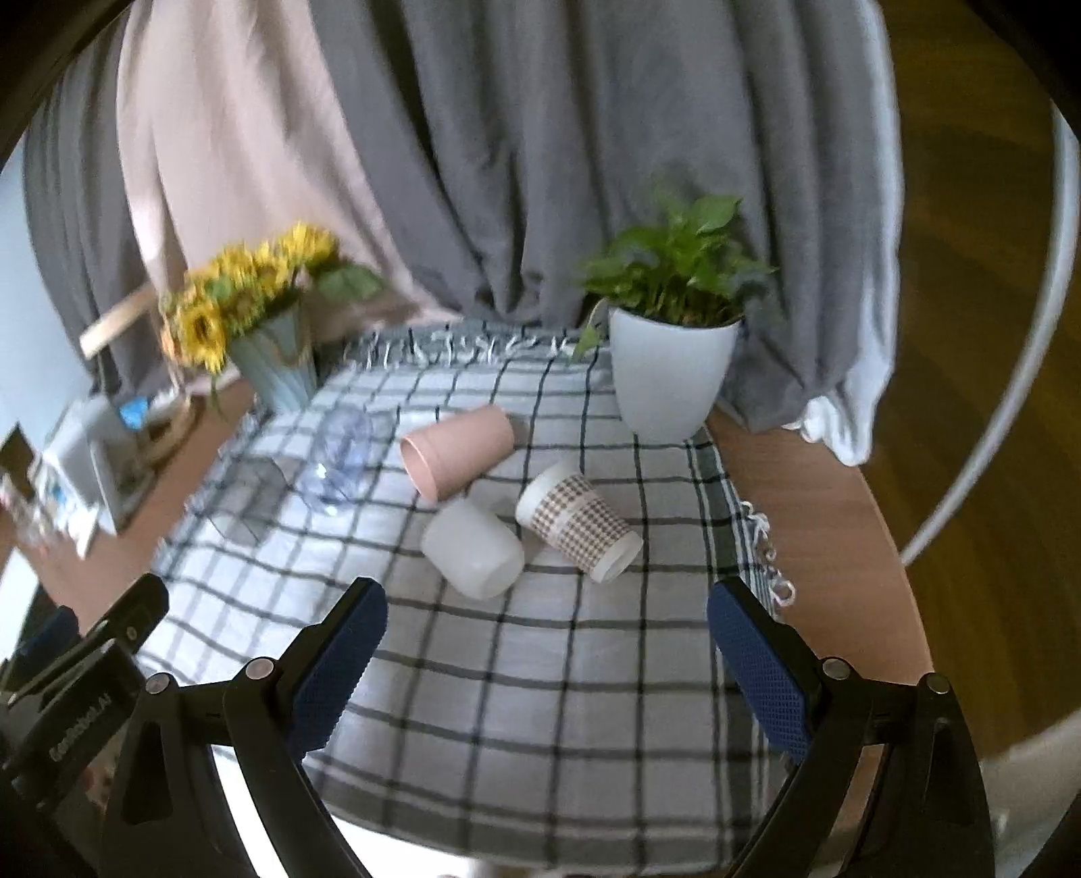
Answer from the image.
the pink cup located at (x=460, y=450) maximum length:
12.3 cm
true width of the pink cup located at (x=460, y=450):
6.7 cm
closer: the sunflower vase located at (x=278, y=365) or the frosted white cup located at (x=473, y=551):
the frosted white cup
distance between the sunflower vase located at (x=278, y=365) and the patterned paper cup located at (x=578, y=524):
47.7 cm
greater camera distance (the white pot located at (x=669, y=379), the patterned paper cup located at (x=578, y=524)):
the white pot
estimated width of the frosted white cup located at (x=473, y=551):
8.3 cm
